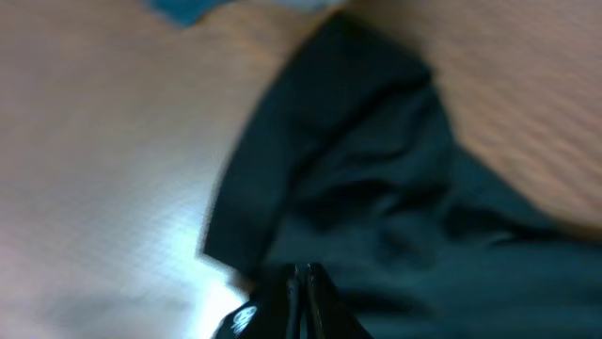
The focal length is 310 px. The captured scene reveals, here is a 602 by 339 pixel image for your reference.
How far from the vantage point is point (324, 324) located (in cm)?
6.0

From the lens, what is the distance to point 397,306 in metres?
0.23

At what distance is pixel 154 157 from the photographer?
20.6 cm

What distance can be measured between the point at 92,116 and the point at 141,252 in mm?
97

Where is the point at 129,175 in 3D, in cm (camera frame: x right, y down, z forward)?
(-11.8, 0.4, 20.5)

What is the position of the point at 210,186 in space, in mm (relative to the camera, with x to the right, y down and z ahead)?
(-65, 12, 213)

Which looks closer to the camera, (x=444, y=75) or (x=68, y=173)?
(x=68, y=173)

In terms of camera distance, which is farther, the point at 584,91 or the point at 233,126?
the point at 584,91

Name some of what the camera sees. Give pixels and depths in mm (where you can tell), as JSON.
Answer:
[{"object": "logo", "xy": [243, 318]}, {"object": "black fabric", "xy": [377, 188], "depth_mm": 217}]

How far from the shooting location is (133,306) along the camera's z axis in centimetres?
21.6

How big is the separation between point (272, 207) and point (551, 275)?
0.24 m

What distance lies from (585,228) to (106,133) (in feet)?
1.24

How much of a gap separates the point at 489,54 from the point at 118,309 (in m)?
0.33

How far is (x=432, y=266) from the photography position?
0.22 metres

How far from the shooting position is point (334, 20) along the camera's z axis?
0.21m

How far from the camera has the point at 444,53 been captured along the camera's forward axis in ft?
0.73

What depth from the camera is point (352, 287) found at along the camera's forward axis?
21.9 cm
